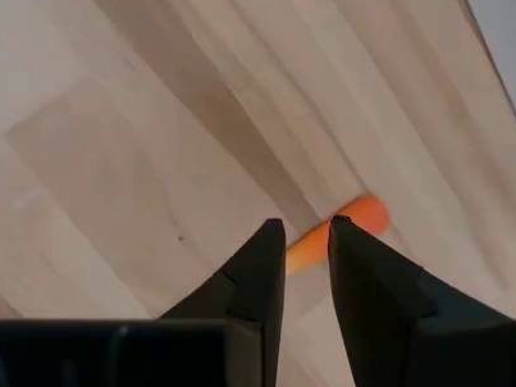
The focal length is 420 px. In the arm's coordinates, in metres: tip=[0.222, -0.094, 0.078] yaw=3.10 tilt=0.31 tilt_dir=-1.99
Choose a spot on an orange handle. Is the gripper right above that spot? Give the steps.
Orange handle: pixel (364, 213)
Going straight down, the gripper lands at: (271, 186)
Offset right in the picture ≈ 0.046 m
Offset up in the picture ≈ -0.014 m
Picture right, in the arm's axes = (cos(yaw), sin(yaw)) = (cos(3.10), sin(3.10)) = (-0.999, 0.042)
Picture up, in the arm's axes = (-sin(yaw), cos(yaw)) = (-0.042, -0.999)
Move = offset right × picture right + offset up × picture up = 0.046 × (-0.999, 0.042) + (-0.014) × (-0.042, -0.999) = (-0.045, 0.016) m
Goal = tip + move = (0.222, -0.094) + (-0.045, 0.016) = (0.177, -0.078) m
Distance to move = √((-0.045)² + 0.016²) = 0.048 m
Lined up (within 0.02 m)? 0.048 ≥ 0.02, so no
